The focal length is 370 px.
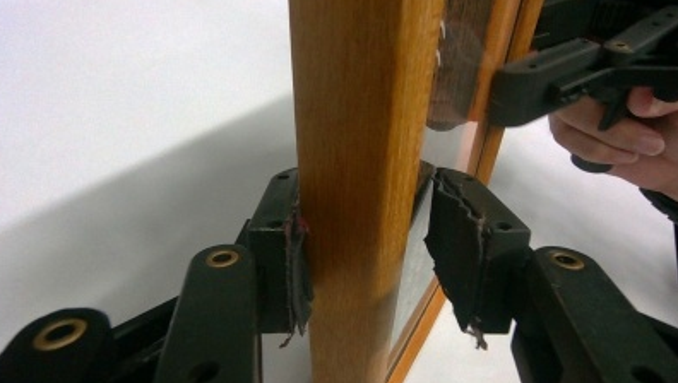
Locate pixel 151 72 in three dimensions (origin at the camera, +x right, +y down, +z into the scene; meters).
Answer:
(-0.113, -0.072, 0.221)

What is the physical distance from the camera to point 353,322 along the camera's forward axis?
87 mm

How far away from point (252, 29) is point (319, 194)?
0.26 meters

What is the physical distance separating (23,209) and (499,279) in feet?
0.58

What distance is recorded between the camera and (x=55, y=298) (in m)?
0.14

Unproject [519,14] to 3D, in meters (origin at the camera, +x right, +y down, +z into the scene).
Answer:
(0.061, -0.060, 0.123)

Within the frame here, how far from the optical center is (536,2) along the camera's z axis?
12.5 centimetres

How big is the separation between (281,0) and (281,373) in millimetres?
307

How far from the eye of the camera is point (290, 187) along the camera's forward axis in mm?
90

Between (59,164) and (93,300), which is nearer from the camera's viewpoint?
(93,300)

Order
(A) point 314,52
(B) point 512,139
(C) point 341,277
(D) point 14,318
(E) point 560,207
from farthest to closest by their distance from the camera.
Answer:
(B) point 512,139
(E) point 560,207
(D) point 14,318
(C) point 341,277
(A) point 314,52

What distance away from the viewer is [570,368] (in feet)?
0.17

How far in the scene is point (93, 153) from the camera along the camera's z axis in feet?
0.58

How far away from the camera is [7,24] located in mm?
201

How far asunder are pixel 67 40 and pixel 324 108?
8.92 inches

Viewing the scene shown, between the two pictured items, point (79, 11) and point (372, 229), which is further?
point (79, 11)

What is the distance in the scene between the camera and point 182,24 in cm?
25.9

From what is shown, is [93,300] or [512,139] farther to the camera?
[512,139]

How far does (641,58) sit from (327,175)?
0.14 metres

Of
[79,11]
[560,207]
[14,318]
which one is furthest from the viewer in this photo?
[560,207]

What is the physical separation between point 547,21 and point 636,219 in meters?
0.28

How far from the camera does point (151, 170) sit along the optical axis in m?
0.18

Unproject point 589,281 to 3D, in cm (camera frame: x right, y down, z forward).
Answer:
(4.2, 1.5, 6.2)
